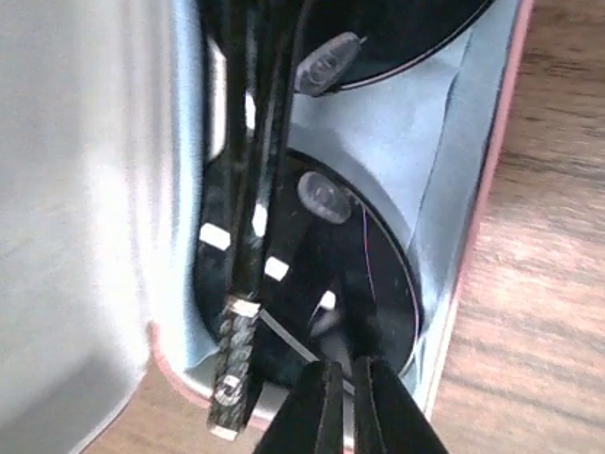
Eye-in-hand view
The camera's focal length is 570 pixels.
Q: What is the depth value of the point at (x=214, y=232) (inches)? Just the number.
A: 4.7
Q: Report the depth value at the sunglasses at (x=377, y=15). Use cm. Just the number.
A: 9.3
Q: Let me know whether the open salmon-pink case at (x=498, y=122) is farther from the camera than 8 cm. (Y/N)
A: Y
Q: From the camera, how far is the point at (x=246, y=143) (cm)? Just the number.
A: 9.7
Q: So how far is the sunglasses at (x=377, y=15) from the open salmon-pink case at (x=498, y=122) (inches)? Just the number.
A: 1.1
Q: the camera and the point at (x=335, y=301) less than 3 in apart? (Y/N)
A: N
